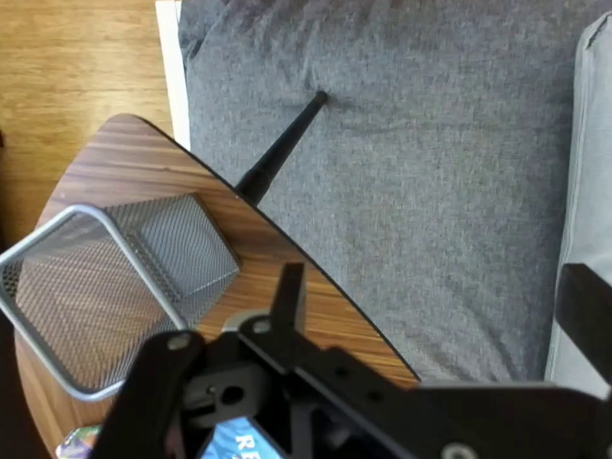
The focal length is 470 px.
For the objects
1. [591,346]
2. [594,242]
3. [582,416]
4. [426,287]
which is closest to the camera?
[582,416]

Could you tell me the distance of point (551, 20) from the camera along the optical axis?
2.176 ft

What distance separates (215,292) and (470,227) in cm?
57.6

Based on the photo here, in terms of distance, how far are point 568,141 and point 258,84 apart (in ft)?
1.673

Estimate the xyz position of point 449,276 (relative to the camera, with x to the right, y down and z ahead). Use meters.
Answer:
(0.254, 0.084, 0.809)

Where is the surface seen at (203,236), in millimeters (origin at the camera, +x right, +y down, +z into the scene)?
(-68, 5, 320)

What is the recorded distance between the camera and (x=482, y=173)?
0.733 m

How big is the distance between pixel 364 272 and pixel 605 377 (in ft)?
2.377

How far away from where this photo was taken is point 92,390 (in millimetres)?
289

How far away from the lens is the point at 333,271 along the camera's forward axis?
86.6 cm

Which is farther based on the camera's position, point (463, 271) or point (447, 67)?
point (463, 271)

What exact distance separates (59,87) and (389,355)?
140.6 cm

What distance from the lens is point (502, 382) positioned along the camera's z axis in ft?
2.703

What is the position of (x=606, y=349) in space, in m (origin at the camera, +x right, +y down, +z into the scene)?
(0.084, 0.034, 0.125)

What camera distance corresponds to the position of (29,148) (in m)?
1.487

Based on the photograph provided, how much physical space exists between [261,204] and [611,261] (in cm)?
57.0

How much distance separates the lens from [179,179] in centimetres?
34.5

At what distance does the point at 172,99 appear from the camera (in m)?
0.925

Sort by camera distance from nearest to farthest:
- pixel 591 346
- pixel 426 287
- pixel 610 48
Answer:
pixel 591 346 → pixel 610 48 → pixel 426 287

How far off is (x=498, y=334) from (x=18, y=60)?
1472mm

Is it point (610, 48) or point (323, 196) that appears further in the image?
point (323, 196)

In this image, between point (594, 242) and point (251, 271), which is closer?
point (251, 271)

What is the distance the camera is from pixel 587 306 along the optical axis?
0.134 metres
